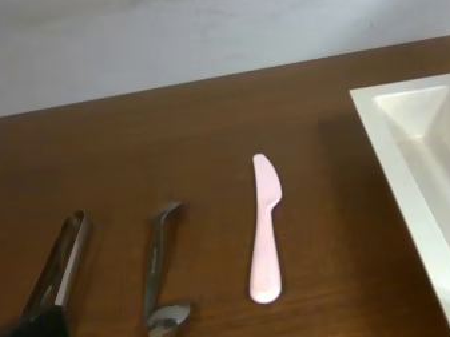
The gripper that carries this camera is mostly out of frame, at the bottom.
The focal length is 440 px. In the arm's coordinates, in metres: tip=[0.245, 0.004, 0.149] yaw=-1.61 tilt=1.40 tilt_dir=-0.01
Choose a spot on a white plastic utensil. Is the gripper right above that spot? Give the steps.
White plastic utensil: pixel (265, 286)
Where the gripper would land: below the picture
Error right in the picture: about -0.034 m
Error up in the picture: about 0.140 m
Picture right, in the arm's axes = (cos(yaw), sin(yaw)) = (cos(-1.61), sin(-1.61)) = (-0.039, -0.999)
Picture up, in the arm's axes = (-sin(yaw), cos(yaw)) = (0.999, -0.039)
Move = error right * picture right + error up * picture up = -0.034 * (-0.039, -0.999) + 0.140 * (0.999, -0.039) = (0.141, 0.029) m
New position = tip + move = (0.245, 0.004) + (0.141, 0.029) = (0.386, 0.033) m
Length of the move = sqrt(0.141^2 + 0.029^2) = 0.144 m
Lined up (within 0.02 m)? 0.144 >= 0.02, so no
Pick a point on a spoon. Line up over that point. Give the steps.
Spoon: pixel (170, 316)
Where the gripper would land: below the picture
Error right in the picture: about -0.098 m
Error up in the picture: about 0.121 m
Picture right, in the arm's axes = (cos(yaw), sin(yaw)) = (cos(-1.61), sin(-1.61)) = (-0.039, -0.999)
Picture up, in the arm's axes = (-sin(yaw), cos(yaw)) = (0.999, -0.039)
Move = error right * picture right + error up * picture up = -0.098 * (-0.039, -0.999) + 0.121 * (0.999, -0.039) = (0.125, 0.093) m
New position = tip + move = (0.245, 0.004) + (0.125, 0.093) = (0.370, 0.097) m
Length of the move = sqrt(0.125^2 + 0.093^2) = 0.156 m
Lined up already (within 0.02 m)? 0.156 >= 0.02, so no
